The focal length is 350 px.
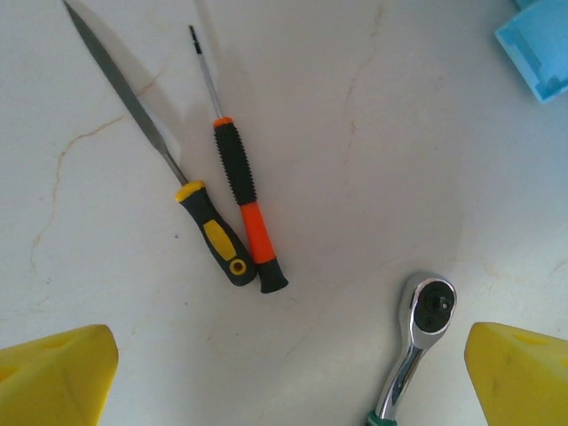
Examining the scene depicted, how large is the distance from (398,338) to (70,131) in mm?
217

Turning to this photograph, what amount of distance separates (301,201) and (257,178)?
0.027 meters

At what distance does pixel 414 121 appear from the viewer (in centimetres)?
19.5

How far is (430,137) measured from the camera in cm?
19.6

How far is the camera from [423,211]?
19.9 cm

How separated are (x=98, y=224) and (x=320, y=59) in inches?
5.94

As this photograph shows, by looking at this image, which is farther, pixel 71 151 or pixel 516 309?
pixel 516 309

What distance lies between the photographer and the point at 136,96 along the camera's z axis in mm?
185

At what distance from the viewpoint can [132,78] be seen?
18.4cm

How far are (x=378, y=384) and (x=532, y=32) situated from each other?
20.9 cm

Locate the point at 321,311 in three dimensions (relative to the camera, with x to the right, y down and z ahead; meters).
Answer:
(0.021, 0.056, 0.200)

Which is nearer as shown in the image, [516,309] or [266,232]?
[266,232]

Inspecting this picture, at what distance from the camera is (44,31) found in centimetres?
18.0

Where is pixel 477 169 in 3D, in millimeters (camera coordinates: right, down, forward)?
(111, -25, 199)

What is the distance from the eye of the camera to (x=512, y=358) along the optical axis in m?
0.076

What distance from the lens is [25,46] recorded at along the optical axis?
180 millimetres
